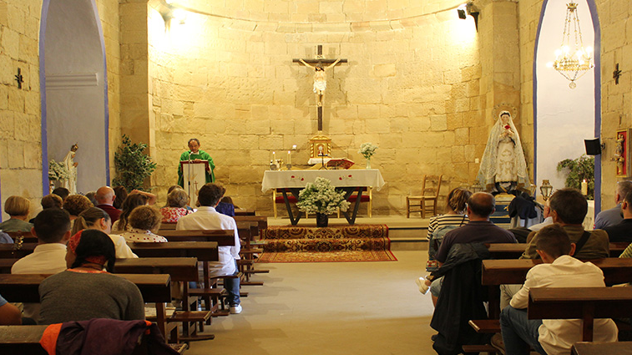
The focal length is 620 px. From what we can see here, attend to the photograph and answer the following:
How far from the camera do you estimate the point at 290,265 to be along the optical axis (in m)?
8.28

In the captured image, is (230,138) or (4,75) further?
(230,138)

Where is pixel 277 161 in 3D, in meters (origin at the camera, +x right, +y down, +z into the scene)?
(-0.72, -0.30, 11.61)

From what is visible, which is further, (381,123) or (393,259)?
(381,123)

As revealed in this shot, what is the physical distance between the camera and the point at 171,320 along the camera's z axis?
3.86m

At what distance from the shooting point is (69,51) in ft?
32.4

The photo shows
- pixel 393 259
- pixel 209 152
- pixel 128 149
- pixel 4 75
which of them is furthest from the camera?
pixel 209 152

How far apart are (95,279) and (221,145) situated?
34.4 ft

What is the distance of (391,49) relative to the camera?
1298 centimetres

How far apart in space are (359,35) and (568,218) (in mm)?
10170

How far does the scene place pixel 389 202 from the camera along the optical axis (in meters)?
13.0

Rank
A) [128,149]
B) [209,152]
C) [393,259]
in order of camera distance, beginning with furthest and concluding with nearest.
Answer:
[209,152]
[128,149]
[393,259]

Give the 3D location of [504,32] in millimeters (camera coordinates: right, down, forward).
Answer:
(3289, -2533, 10942)

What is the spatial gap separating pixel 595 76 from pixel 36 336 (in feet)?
26.4

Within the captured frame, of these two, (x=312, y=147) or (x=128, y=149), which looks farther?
(x=312, y=147)

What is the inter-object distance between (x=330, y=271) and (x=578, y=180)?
15.8 feet

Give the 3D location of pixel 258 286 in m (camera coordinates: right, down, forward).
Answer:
(-0.63, 1.20, 6.76)

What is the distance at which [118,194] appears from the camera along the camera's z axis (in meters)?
6.59

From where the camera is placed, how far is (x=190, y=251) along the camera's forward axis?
414cm

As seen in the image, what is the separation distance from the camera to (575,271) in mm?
2858

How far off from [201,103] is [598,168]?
7.52 meters

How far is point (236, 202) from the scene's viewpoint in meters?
12.8

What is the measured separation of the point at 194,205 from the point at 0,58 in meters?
4.48
